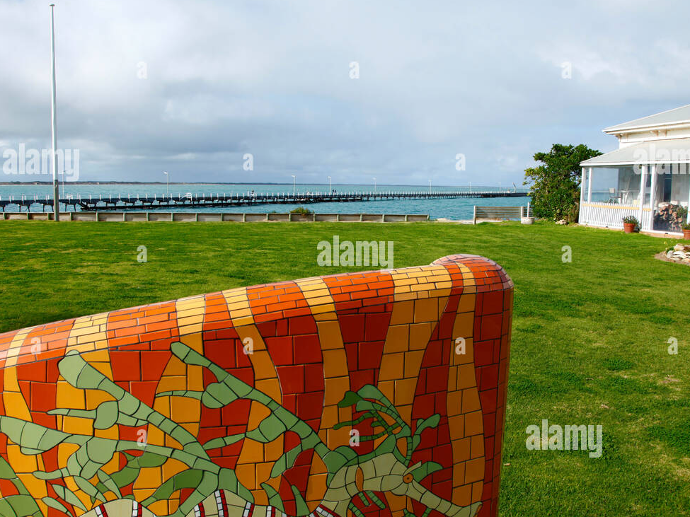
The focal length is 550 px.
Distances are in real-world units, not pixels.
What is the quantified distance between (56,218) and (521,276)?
21984 millimetres

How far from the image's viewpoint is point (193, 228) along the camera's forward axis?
2118 centimetres

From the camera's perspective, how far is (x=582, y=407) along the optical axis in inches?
223

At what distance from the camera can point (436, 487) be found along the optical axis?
2.09 m

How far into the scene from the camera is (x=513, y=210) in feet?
101

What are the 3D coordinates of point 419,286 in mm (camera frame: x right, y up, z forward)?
(268, -100, 1959)

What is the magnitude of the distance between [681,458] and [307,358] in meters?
4.48

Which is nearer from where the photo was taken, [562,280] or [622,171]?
[562,280]

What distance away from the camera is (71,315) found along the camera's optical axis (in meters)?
8.15

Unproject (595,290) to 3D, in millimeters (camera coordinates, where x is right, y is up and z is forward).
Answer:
(5291, -677, 11436)

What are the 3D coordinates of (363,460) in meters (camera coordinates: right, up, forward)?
(0.07, -0.74, 1.97)

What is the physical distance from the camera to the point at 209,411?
178 cm

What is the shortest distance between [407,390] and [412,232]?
20.1 meters

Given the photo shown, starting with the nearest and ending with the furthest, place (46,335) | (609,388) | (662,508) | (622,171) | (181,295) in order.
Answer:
(46,335) → (662,508) → (609,388) → (181,295) → (622,171)

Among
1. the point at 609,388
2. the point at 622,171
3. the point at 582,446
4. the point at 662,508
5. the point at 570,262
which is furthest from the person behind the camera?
the point at 622,171

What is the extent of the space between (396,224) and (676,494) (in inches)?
851

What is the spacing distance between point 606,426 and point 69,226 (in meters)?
21.2

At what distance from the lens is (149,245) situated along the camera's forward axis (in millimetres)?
15721

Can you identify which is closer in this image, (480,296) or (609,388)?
(480,296)

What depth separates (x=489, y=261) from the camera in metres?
2.21

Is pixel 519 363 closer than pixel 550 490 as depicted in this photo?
No

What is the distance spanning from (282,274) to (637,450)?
8.18 meters

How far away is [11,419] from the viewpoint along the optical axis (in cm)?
171
